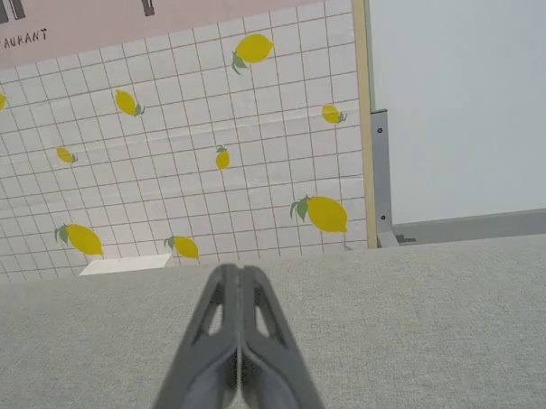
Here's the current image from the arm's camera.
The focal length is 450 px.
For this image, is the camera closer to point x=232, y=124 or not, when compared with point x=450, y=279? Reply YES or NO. NO.
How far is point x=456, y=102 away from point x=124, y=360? approx 94cm
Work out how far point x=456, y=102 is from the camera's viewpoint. Estimated at 104cm.
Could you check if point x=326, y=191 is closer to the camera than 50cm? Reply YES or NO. NO.
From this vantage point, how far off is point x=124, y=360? That's 33cm.
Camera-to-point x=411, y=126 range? It's about 107cm away.
